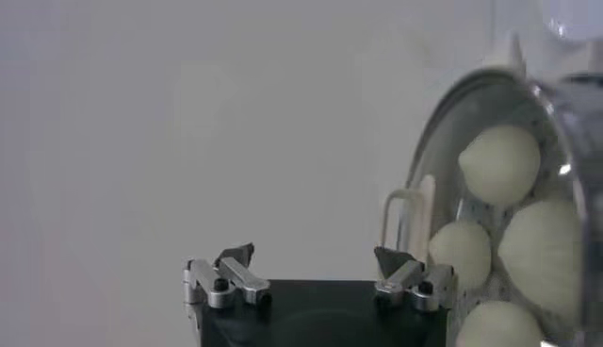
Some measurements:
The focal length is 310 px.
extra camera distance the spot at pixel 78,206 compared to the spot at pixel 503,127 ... 12.8 inches
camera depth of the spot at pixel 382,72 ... 26.3 inches
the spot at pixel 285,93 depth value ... 26.2 inches
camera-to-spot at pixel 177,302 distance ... 24.4 inches
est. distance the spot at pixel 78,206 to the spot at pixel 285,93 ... 19.3 inches
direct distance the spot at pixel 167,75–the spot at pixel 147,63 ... 2.1 inches
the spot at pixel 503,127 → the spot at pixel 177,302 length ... 24.6 inches
